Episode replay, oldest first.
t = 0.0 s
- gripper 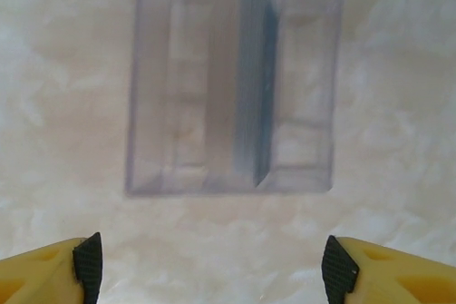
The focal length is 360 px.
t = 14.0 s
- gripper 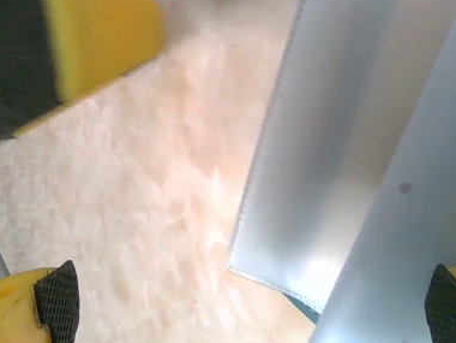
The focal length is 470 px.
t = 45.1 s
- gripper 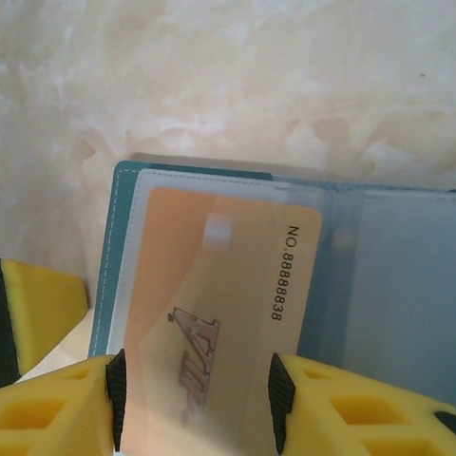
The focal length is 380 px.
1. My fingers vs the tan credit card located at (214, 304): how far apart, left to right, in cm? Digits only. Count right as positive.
0.5
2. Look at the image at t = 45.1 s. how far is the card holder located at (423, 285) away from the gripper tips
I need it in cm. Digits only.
5.8
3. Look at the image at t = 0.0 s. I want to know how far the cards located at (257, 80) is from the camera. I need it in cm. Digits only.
21.8
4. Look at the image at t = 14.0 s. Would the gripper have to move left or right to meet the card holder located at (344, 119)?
right
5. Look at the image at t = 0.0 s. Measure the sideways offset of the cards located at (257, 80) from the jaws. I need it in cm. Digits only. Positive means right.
2.9
